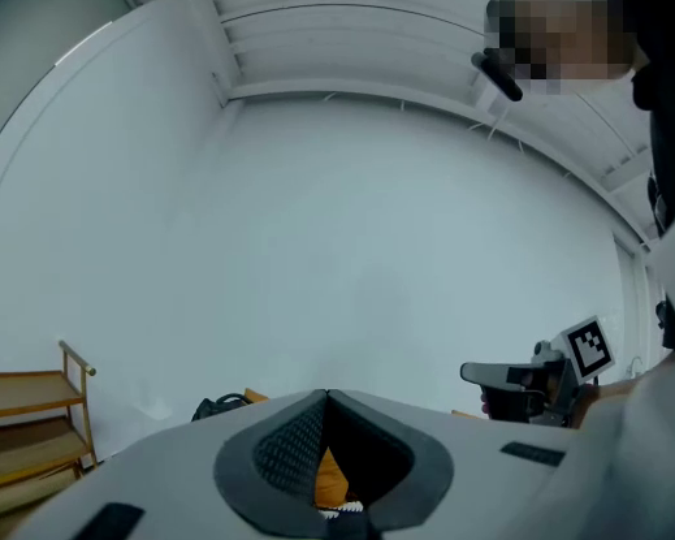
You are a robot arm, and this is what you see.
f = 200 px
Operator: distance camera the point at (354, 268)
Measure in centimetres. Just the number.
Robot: 94.2
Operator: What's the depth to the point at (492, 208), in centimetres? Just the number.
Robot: 102.3
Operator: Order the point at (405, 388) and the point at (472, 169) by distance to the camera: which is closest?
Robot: point at (405, 388)
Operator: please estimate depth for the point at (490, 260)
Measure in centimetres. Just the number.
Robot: 94.8
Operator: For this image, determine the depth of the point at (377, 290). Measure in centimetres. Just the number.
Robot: 91.6
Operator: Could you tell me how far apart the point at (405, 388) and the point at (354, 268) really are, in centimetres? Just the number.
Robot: 62.8
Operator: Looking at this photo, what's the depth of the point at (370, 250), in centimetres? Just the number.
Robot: 96.3
